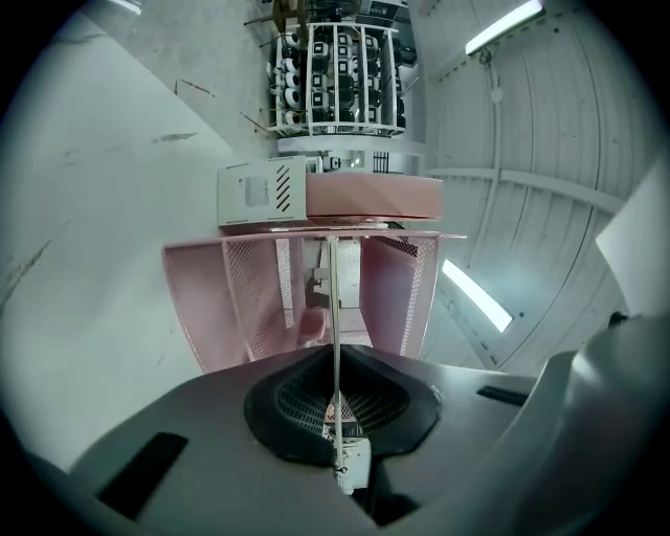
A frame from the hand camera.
(1) Which object has the greater depth, pixel (459, 353) or pixel (478, 222)? Reply in plain English.
Solution: Pixel (459, 353) is the farther one.
(2) Tell me the distance between pixel (216, 138) and pixel (259, 140). Use metres. Reply in plain English.
Solution: It's about 2.24 m.
(3) Could you figure out which of pixel (216, 138) and pixel (259, 140) is farther away? Reply in plain English.
Solution: Pixel (259, 140).
(4) At what distance from the camera does pixel (292, 126) appear? Use metres. Reply in plain English.
Solution: Close to 1.83 m.
(5) Please compute the straight-line distance between pixel (478, 222) and pixel (292, 126). Use metres. Reply in plain English.
Solution: Estimated: 2.98 m.
(6) Which is closer to where the photo was taken from, pixel (464, 188) or pixel (218, 229)? Reply in plain English.
Solution: Pixel (218, 229).
